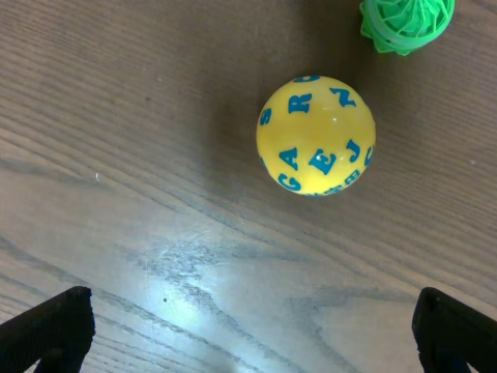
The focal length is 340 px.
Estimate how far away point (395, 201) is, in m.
0.227
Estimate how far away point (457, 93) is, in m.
0.223
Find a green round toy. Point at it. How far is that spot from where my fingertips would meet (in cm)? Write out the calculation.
Where the fingertips would meet: at (245, 306), depth ~ 9.5 cm
Green round toy: at (404, 24), depth ~ 19.6 cm
Forward = object depth - fingertip depth = 19.6 - 9.5 = 10.1 cm
Right of the fingertips ~ 9.2 cm
Down from the fingertips ~ -12.9 cm
Distance = sqrt(forward**2 + right**2 + down**2) = sqrt(10.1**2 + 9.2**2 + (-12.9)**2) = 18.8 cm
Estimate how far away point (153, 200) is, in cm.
22.6
